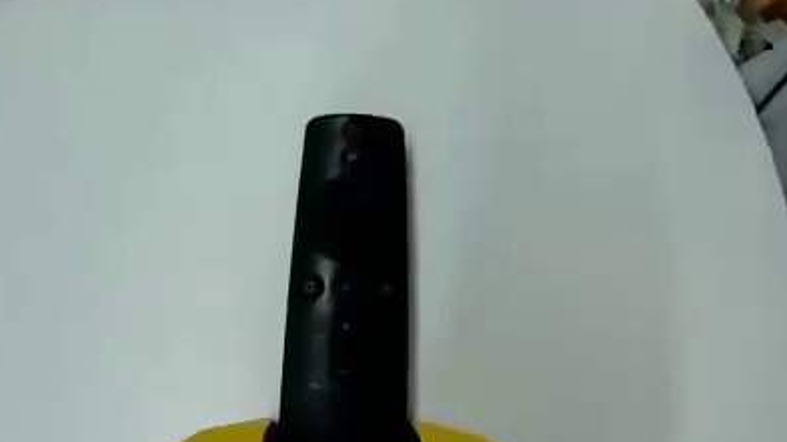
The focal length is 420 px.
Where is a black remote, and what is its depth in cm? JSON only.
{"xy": [339, 437], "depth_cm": 10.2}
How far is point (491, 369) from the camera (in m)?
0.13
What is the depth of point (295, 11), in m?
0.20
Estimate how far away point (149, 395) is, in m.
0.12
